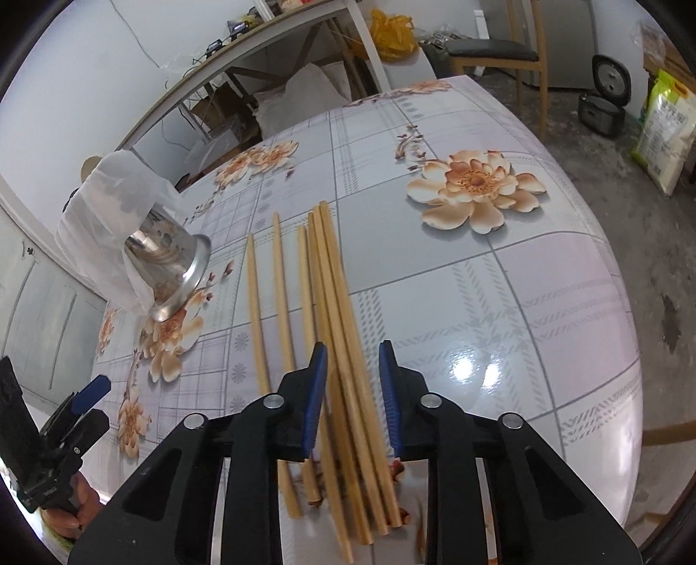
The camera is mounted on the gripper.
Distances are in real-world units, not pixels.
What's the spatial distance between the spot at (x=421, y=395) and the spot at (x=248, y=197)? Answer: 11.9 inches.
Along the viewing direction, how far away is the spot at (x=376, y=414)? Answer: 4.9 inches.
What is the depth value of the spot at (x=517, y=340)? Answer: 4.6 inches.
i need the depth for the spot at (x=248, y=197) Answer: 11.7 inches.
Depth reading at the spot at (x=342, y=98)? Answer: 44.8 inches.
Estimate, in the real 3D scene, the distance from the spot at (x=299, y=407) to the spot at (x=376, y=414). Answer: 2.4 inches.
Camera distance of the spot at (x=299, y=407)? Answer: 3.0 inches.
